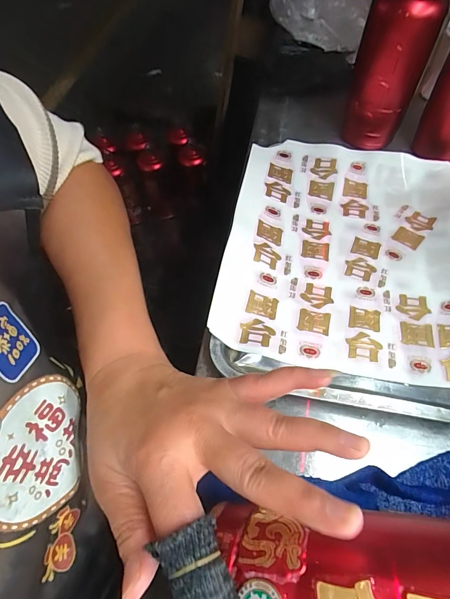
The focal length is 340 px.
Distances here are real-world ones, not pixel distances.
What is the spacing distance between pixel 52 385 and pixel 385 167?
1.450 feet

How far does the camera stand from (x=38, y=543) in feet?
0.651

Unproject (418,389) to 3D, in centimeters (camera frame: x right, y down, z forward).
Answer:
(17.3, 8.1, 27.8)

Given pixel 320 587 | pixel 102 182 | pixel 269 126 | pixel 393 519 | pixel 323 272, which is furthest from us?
pixel 269 126

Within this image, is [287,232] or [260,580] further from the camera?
[287,232]

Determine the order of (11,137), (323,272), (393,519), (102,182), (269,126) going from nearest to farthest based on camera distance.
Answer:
1. (393,519)
2. (11,137)
3. (102,182)
4. (323,272)
5. (269,126)

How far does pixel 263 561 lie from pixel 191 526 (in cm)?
3.6

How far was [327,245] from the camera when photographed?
0.382 meters

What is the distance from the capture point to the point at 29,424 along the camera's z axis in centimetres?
20.2

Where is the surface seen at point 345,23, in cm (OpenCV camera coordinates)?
(22.3, -49.5, 63.2)

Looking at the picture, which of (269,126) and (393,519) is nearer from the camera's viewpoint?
(393,519)

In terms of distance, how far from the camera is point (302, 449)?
16.6 cm

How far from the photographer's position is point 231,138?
1462mm

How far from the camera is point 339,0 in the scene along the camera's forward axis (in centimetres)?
60.9

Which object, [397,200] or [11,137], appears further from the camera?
[397,200]

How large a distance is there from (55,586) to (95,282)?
0.644ft

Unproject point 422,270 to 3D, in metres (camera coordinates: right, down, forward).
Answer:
(0.217, -0.031, 0.351)

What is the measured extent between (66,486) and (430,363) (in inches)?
12.09

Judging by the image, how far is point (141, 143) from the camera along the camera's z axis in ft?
3.051

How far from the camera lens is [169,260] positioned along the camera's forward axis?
1005 mm

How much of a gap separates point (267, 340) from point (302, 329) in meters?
0.039

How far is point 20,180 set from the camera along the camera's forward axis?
0.726 ft

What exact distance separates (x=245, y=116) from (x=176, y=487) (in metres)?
1.330
